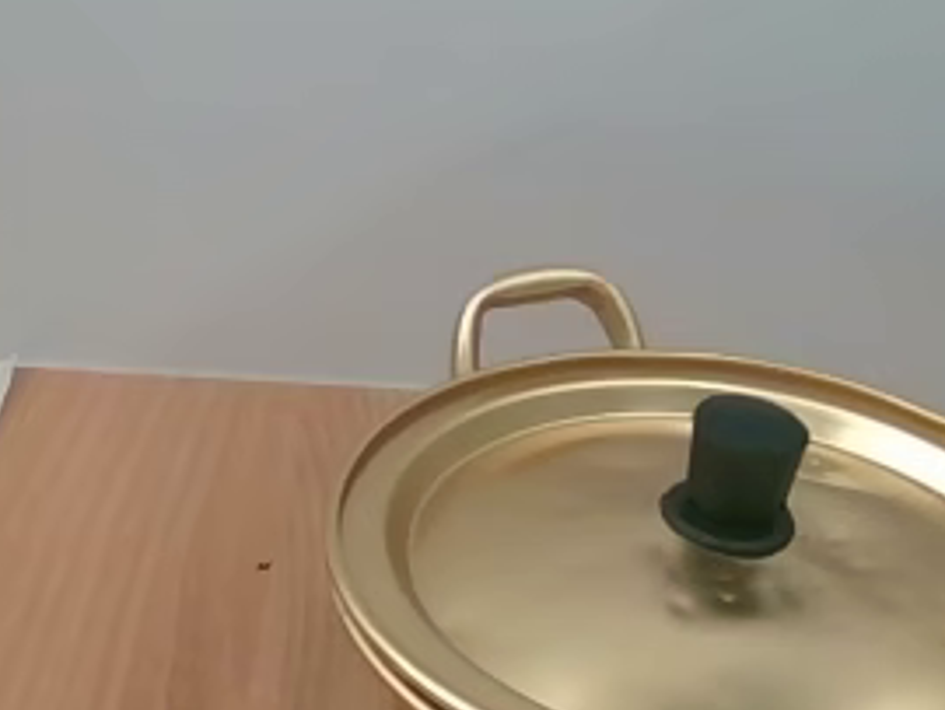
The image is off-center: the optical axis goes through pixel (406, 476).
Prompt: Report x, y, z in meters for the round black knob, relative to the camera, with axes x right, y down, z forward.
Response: (0.066, -0.002, 0.268)

